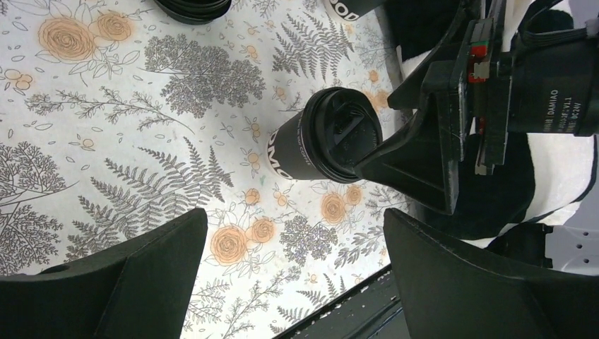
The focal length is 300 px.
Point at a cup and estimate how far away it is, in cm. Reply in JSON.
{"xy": [317, 146], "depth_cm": 26.0}
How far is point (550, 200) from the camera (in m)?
0.440
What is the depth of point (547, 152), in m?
0.418
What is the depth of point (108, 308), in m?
0.072
